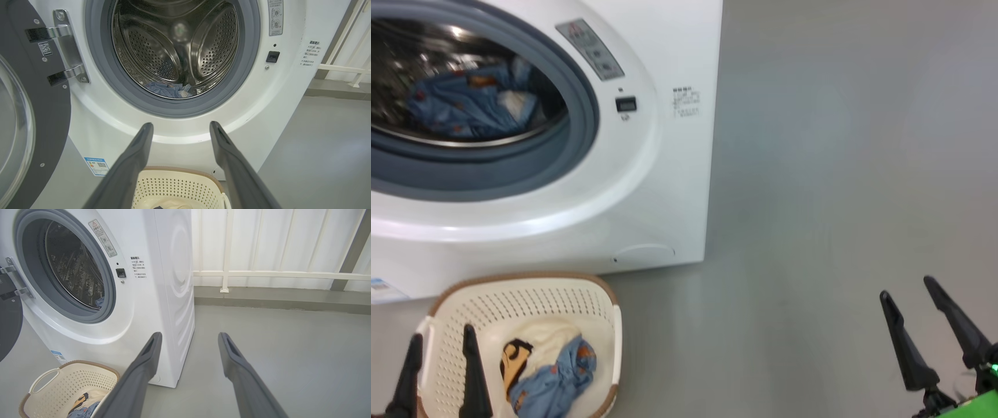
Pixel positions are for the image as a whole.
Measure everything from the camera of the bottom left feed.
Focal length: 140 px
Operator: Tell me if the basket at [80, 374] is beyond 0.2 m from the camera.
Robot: Yes.
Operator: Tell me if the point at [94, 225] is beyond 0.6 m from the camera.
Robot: No.
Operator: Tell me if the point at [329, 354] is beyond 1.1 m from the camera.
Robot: No.
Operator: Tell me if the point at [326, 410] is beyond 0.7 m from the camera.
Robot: No.
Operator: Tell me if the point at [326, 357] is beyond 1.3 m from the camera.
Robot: No.
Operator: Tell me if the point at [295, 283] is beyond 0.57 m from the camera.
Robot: Yes.
